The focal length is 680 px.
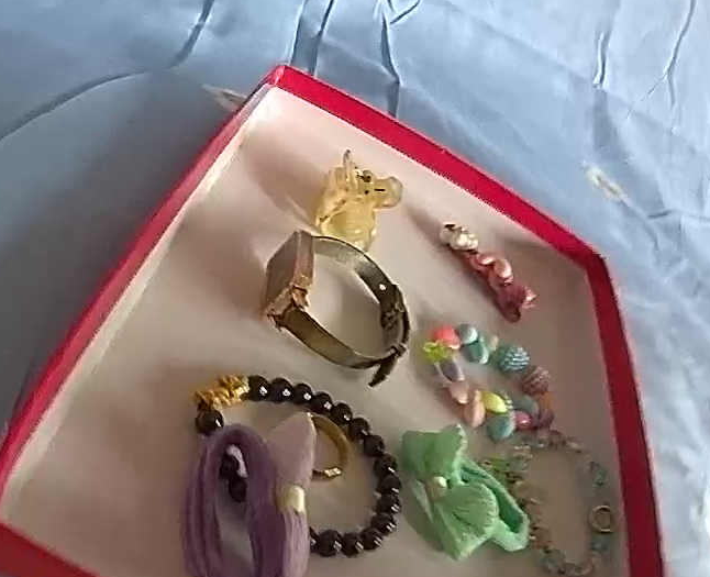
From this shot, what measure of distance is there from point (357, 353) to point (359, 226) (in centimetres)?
7.9

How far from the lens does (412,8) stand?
1.733ft

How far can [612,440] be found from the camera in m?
0.286

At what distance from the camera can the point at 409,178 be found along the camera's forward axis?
36.9 cm

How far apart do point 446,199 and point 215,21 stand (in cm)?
21.4

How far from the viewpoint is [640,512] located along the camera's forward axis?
245 millimetres

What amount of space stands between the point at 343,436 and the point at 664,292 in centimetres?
30.0

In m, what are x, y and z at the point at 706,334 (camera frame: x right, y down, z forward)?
(0.246, 0.021, 0.428)

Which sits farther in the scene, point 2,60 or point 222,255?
point 2,60

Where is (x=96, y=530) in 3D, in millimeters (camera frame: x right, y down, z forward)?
(-65, 60, 155)

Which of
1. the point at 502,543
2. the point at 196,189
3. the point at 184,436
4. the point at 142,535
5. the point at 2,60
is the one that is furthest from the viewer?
the point at 2,60

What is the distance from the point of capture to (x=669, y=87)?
1.973ft

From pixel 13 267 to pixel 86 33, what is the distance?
0.227m

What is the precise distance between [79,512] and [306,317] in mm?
103

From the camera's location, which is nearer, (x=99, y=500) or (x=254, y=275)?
(x=99, y=500)

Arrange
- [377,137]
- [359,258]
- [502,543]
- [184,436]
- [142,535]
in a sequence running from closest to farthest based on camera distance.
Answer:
[142,535]
[184,436]
[502,543]
[359,258]
[377,137]

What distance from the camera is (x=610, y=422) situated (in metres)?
0.295

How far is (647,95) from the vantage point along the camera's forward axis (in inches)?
23.48

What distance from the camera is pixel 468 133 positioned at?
0.446 meters

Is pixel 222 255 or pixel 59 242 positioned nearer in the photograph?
pixel 59 242

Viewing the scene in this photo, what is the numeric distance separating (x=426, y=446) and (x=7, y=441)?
138 millimetres

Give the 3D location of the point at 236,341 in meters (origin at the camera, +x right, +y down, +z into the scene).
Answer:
(-0.040, 0.018, 0.227)

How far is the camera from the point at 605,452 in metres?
0.282
